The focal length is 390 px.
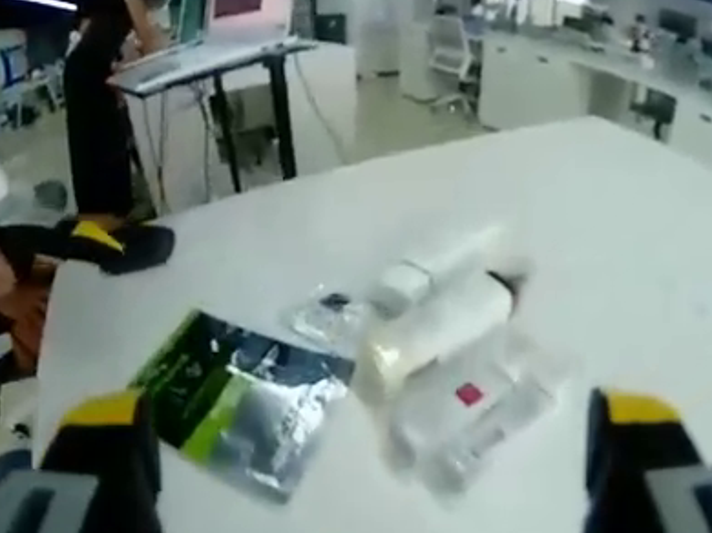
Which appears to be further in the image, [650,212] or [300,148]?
[300,148]

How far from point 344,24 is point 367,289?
4.553 metres

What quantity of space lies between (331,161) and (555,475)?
2059 mm

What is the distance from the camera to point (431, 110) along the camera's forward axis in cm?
320.8

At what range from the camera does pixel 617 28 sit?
3052 mm

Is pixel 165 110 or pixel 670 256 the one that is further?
pixel 165 110

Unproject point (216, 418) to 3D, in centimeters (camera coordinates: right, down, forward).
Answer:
(-9.5, 10.5, 23.6)

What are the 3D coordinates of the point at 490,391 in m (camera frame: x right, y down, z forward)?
(0.082, 0.079, 0.219)

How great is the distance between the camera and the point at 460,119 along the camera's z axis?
3010 millimetres

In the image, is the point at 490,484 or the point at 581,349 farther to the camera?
the point at 581,349

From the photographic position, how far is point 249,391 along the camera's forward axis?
254 mm

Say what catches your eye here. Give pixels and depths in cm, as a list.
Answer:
- smaller white bottle (435,260): 33.4 cm
- sachet (234,400): 24.8 cm
- cream tube (426,327): 25.4 cm

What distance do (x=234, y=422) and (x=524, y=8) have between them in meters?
5.331

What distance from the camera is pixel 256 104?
1981 millimetres

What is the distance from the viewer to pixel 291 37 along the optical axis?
49.4 cm

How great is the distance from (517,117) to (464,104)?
703mm

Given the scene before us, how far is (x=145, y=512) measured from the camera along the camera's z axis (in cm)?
5.7

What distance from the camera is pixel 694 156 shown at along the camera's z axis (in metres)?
1.386
